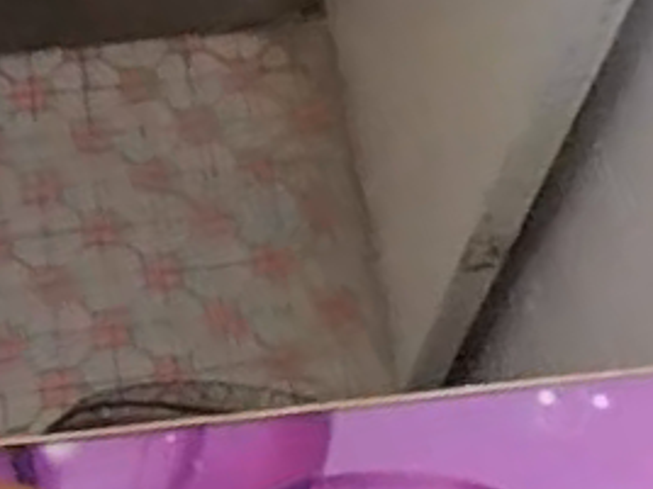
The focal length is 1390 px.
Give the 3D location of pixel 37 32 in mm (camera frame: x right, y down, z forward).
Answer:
(-378, -277, 1825)

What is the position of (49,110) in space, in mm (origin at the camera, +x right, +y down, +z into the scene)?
(-340, -165, 1708)

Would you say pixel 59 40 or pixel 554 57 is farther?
pixel 59 40

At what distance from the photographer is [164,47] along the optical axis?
5.714 feet

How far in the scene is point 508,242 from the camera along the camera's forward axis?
3.757 feet

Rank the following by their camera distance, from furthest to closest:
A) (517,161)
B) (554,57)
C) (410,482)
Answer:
(517,161)
(554,57)
(410,482)

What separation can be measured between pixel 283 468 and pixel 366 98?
1132 mm

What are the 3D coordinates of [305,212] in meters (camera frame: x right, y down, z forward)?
(-0.025, -0.037, 1.657)

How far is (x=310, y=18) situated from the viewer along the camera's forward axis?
5.864 ft

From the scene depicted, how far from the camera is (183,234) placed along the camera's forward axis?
166.1 centimetres

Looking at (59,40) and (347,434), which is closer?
(347,434)

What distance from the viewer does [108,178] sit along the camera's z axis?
1.691 meters

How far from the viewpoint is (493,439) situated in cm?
56.5

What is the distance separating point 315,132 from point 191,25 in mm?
248

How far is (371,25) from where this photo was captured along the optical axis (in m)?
1.659

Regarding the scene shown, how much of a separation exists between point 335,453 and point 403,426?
0.031m

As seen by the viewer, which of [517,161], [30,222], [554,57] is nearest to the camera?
[554,57]

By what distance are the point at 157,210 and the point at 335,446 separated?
113.6cm

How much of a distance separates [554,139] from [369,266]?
1.981ft

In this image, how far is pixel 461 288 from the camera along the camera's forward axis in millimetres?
1212

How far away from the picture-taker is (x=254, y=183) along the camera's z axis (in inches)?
66.17

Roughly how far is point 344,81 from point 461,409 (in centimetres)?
113.6
